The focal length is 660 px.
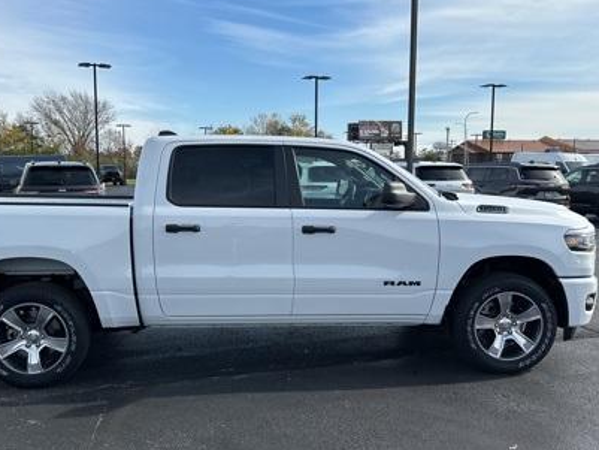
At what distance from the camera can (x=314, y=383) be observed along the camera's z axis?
5.13m

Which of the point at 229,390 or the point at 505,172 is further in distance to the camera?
the point at 505,172

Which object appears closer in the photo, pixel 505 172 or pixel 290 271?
pixel 290 271

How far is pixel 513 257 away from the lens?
17.9 feet

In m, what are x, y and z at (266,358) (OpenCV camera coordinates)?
(-0.29, 1.17, 5.78)

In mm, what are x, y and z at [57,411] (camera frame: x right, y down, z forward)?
(-1684, 1300, 4497)

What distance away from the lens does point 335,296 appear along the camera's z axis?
511cm

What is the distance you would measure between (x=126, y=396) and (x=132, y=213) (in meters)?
1.36

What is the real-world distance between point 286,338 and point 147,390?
178cm

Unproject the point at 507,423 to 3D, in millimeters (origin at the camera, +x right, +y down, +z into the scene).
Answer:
(1367, 1313, 4408)

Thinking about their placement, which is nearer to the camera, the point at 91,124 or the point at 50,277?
the point at 50,277

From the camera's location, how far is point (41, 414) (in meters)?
4.44

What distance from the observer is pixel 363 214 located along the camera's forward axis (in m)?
5.13

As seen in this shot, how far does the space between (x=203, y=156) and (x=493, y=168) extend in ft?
53.0

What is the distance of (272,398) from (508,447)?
165 centimetres

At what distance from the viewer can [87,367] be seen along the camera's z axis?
5.51 meters

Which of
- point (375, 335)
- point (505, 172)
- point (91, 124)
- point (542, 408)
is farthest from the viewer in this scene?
point (91, 124)

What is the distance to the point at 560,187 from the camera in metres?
18.7

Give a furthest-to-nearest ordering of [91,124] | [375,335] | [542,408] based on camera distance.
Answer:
[91,124] > [375,335] > [542,408]

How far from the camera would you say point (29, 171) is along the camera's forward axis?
14133 millimetres

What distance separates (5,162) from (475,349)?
104 feet

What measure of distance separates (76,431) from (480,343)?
313cm

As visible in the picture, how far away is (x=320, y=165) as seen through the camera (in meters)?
5.29
